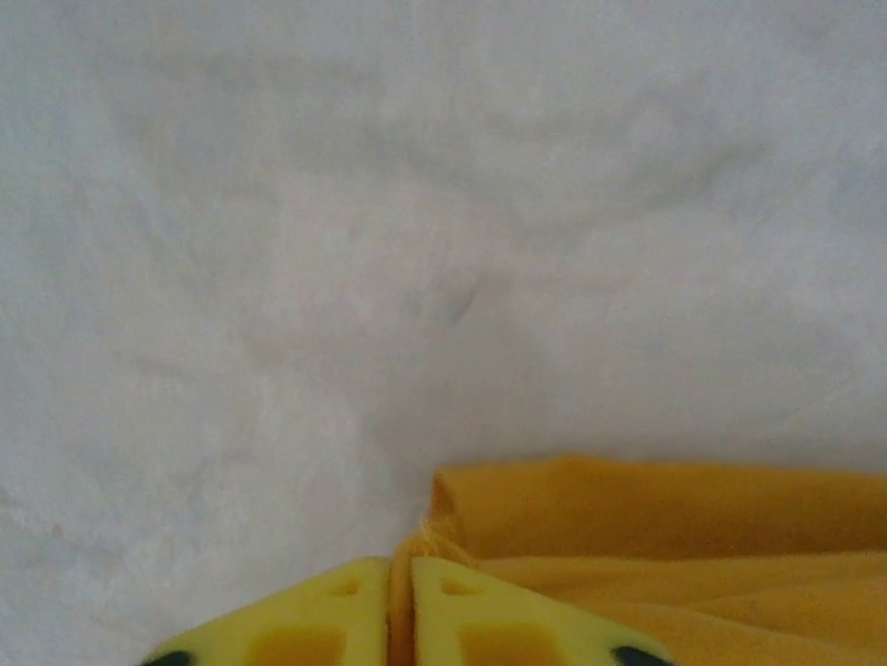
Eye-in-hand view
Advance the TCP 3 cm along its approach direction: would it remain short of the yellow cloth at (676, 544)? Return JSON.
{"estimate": true}
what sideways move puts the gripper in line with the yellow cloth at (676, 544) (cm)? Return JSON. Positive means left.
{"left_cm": -7.0}
